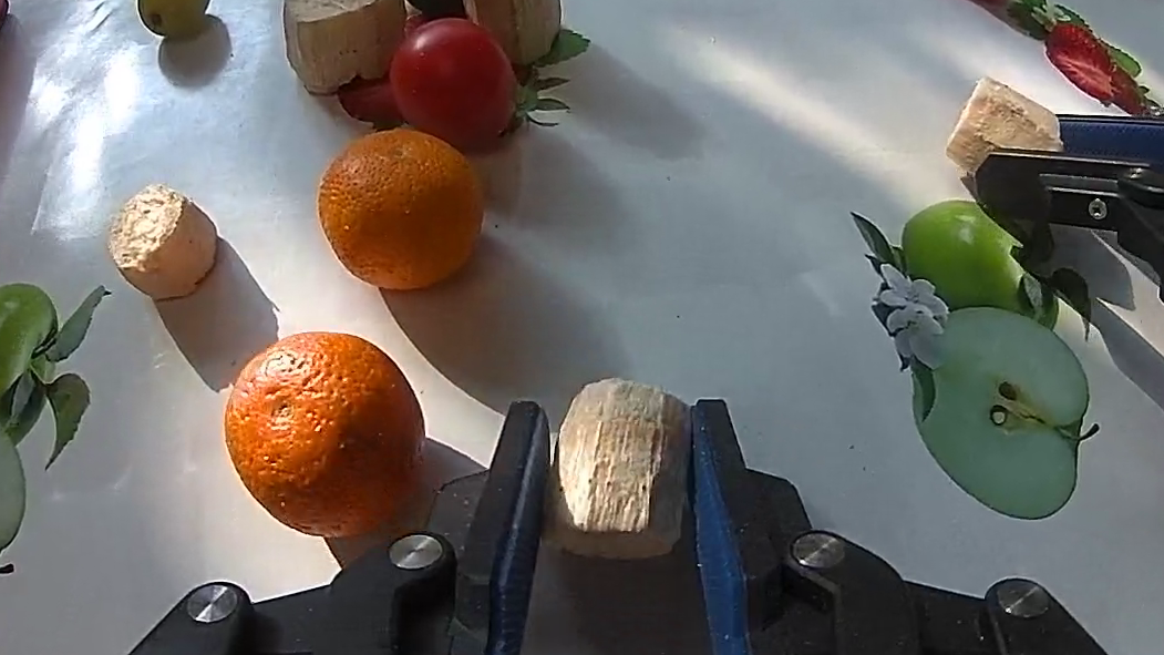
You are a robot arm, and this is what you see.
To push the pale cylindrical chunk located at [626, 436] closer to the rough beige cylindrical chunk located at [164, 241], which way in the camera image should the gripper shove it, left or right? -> left
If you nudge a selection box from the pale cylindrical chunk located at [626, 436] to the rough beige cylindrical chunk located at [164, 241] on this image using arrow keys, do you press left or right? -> left
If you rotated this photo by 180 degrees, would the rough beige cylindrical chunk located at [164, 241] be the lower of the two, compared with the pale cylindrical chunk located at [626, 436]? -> yes
